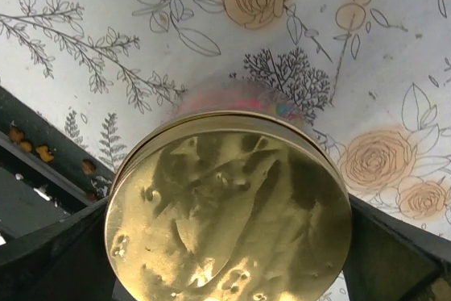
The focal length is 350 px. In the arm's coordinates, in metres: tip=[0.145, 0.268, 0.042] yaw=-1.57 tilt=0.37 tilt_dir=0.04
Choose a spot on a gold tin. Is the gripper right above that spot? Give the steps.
Gold tin: pixel (229, 223)
Spot straight below the gripper: (229, 199)
Offset right in the picture ≈ 0.001 m
Offset up in the picture ≈ 0.016 m (as if seen from straight overhead; perspective puts the point's pixel below the landing spot)
Picture right, in the arm's axes = (cos(yaw), sin(yaw)) = (cos(-1.57), sin(-1.57)) = (0.001, -1.000)
Picture up, in the arm's axes = (-sin(yaw), cos(yaw)) = (1.000, 0.001)
Move = offset right · picture right + offset up · picture up = 0.001 · (0.001, -1.000) + 0.016 · (1.000, 0.001) = (0.016, -0.001) m
New position = tip + move = (0.145, 0.268) + (0.016, -0.001) = (0.161, 0.267) m
Length of the move = √(0.016² + (-0.001)²) = 0.016 m
Lined up (within 0.02 m)? 0.016 < 0.02, so yes
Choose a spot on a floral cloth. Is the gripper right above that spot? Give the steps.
Floral cloth: pixel (411, 48)
Spot straight below the gripper: (229, 199)
Offset right in the picture ≈ 0.082 m
Offset up in the picture ≈ 0.055 m
Picture right, in the arm's axes = (cos(yaw), sin(yaw)) = (cos(-1.57), sin(-1.57)) = (0.001, -1.000)
Picture up, in the arm's axes = (-sin(yaw), cos(yaw)) = (1.000, 0.001)
Move = offset right · picture right + offset up · picture up = 0.082 · (0.001, -1.000) + 0.055 · (1.000, 0.001) = (0.055, -0.082) m
New position = tip + move = (0.145, 0.268) + (0.055, -0.082) = (0.200, 0.186) m
Length of the move = √(0.055² + (-0.082)²) = 0.099 m
Lined up (within 0.02 m)? 0.099 ≥ 0.02, so no
